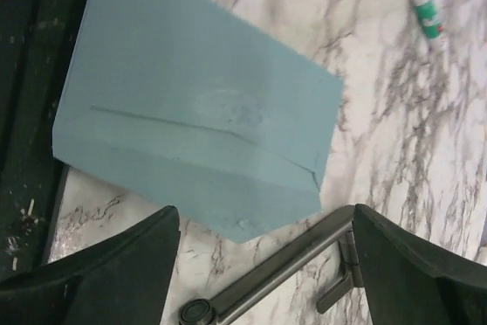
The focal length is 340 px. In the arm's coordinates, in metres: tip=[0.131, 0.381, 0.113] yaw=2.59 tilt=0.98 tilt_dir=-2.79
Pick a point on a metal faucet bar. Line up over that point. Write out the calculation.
Metal faucet bar: pixel (203, 317)
Going straight down, the gripper lands at: (166, 182)
Error right in the picture ~ 0.010 m
Error up in the picture ~ -0.093 m
Picture right, in the arm's axes = (cos(yaw), sin(yaw)) = (cos(2.59), sin(2.59)) = (-0.852, 0.524)
Picture up, in the arm's axes = (-sin(yaw), cos(yaw)) = (-0.524, -0.852)
Move = error right * picture right + error up * picture up = 0.010 * (-0.852, 0.524) + (-0.093) * (-0.524, -0.852) = (0.040, 0.084) m
Goal = tip + move = (0.131, 0.381) + (0.040, 0.084) = (0.171, 0.465) m
Distance to move = sqrt(0.040**2 + 0.084**2) = 0.093 m
Lined up already (within 0.02 m)? 0.093 >= 0.02, so no
